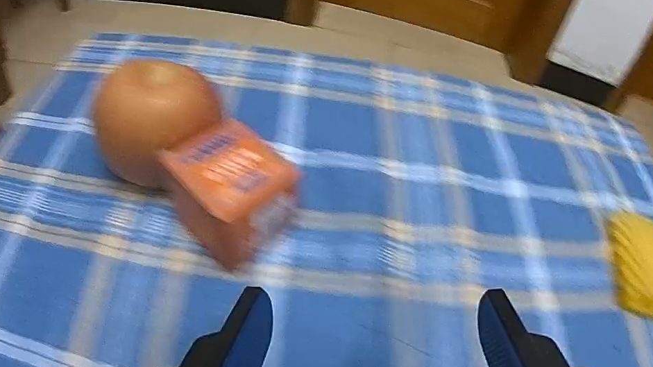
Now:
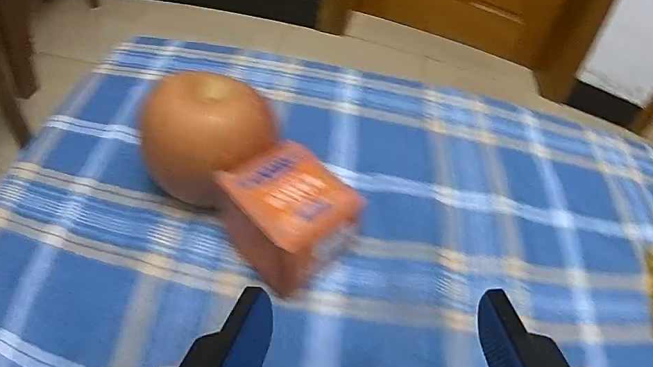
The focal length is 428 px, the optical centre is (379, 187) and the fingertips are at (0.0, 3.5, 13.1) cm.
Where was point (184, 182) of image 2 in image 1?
[135, 166]
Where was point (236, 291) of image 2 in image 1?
[186, 267]
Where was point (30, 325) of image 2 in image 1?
out of view
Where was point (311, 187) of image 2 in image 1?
[249, 161]
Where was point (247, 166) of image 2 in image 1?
[189, 144]
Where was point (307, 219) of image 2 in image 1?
[244, 190]
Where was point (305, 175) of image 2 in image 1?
[244, 150]
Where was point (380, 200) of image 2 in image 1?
[326, 176]
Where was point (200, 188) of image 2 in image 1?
[148, 169]
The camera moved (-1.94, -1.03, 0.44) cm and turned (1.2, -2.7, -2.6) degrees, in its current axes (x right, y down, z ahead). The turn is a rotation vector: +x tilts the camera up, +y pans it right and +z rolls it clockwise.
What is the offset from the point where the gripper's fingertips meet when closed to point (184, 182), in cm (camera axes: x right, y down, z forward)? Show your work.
Same point in image 1: (135, 166)
Lens distortion: too large to triangulate
Depth by eye ≈ 18.8 cm
Right of the camera ≈ -9.3 cm
Down from the camera ≈ -0.2 cm
Offset = (right, down, depth) - fingertips = (-9.3, -0.2, 18.8) - (0.0, 3.5, 13.1) = (-9.3, -3.7, 5.7) cm
Would the fingertips close on that exact spot? no
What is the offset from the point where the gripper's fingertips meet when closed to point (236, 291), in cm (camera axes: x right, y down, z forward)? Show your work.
Same point in image 1: (186, 267)
Lens distortion: too large to triangulate
Depth by eye ≈ 18.9 cm
Right of the camera ≈ -6.8 cm
Down from the camera ≈ 4.9 cm
Offset = (right, down, depth) - fingertips = (-6.8, 4.9, 18.9) - (0.0, 3.5, 13.1) = (-6.8, 1.4, 5.8) cm
Would the fingertips close on that exact spot? no
